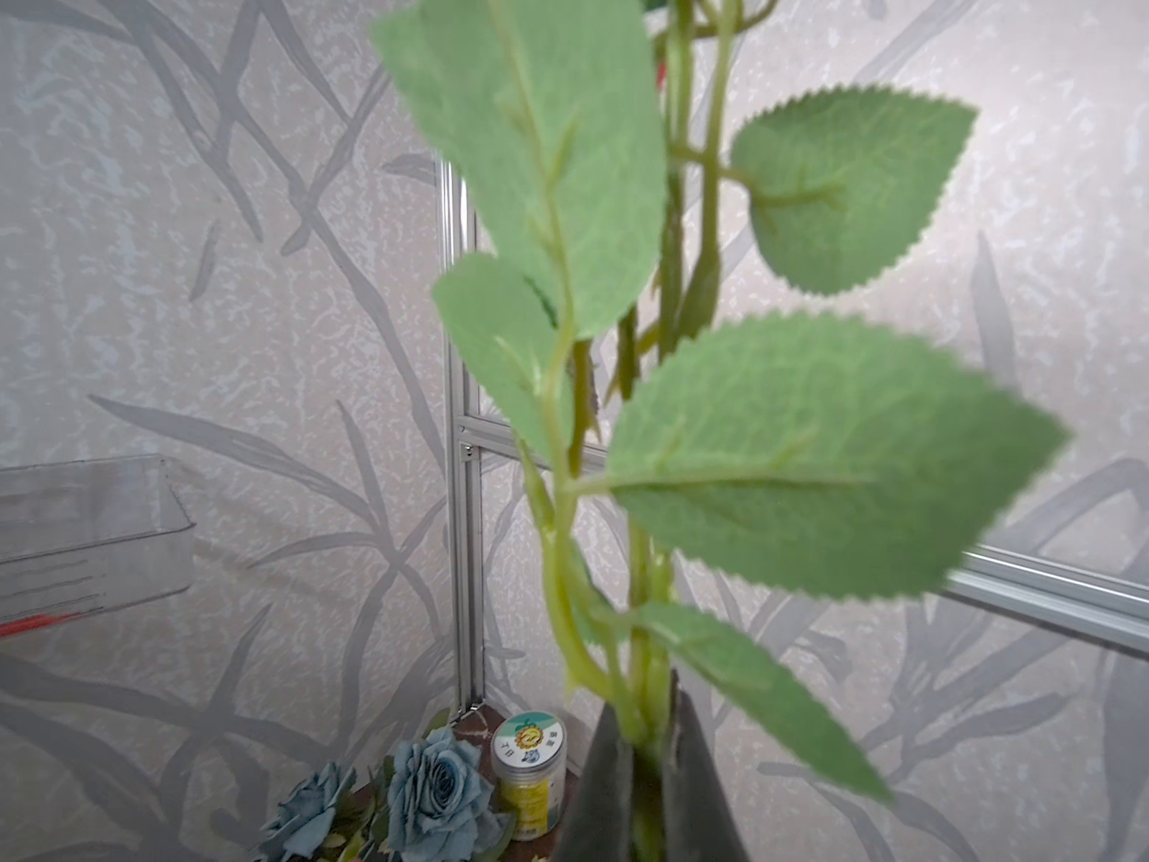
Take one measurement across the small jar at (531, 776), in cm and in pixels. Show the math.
Actual span ≈ 7.2 cm
Opposite edges: (498, 776), (564, 776)
Apparent span = 564 − 498 = 66 px
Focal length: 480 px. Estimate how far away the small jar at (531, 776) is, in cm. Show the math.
Depth = focal length × actual span / apparent span = 480 × 7.2 / 66 = 52.4 cm
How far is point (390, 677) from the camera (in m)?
0.66
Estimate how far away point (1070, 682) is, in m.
0.33
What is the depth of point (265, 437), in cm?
51.5
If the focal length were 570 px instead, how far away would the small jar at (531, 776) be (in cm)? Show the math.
Depth = focal length × actual span / apparent span = 570 × 7.2 / 66 = 62.2 cm
